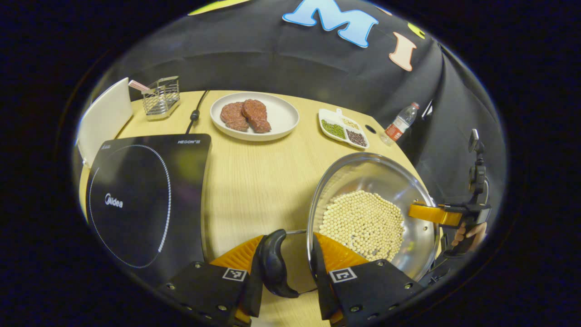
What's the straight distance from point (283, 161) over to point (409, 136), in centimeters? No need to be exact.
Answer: My estimate is 93 centimeters.
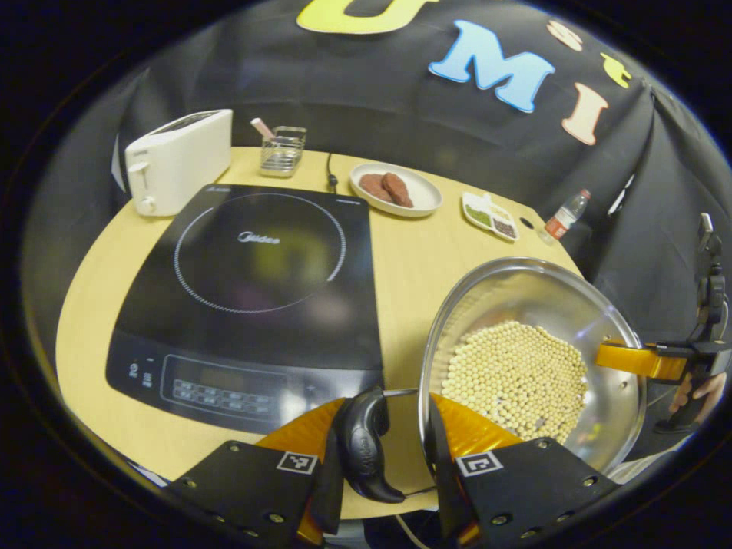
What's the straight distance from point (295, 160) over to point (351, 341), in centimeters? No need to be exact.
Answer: My estimate is 44 centimeters.
